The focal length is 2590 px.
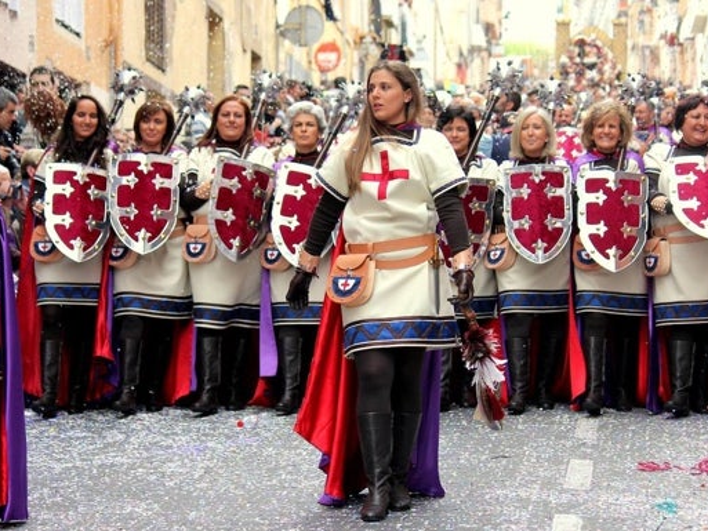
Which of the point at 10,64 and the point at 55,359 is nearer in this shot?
the point at 55,359

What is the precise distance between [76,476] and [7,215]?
457 cm

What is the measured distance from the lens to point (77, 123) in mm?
13511

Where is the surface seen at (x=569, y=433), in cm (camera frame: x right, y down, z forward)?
(104, 82, 1255)

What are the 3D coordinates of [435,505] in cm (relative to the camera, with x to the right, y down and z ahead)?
(31, 91, 981)

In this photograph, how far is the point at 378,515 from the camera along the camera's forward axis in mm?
9257

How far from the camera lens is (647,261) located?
13.7m

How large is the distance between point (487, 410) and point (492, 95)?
518 centimetres

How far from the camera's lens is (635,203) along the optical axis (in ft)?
43.8

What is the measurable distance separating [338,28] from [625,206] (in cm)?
4978

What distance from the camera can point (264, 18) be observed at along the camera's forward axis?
4750cm

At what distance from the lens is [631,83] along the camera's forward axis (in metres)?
17.8

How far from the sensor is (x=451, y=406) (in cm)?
1412

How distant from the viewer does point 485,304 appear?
14.2 metres

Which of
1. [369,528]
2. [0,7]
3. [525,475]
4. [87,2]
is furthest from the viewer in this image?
[87,2]

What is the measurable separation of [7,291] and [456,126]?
192 inches

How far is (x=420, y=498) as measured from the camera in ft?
32.8

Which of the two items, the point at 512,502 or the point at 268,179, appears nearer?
the point at 512,502

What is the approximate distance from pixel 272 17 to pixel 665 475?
38.7 meters

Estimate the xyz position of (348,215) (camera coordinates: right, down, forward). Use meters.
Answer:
(-0.02, -0.19, 9.69)

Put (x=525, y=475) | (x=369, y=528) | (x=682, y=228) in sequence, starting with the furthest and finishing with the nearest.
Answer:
(x=682, y=228) → (x=525, y=475) → (x=369, y=528)

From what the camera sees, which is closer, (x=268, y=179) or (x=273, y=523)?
(x=273, y=523)

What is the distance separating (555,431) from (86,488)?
3043mm
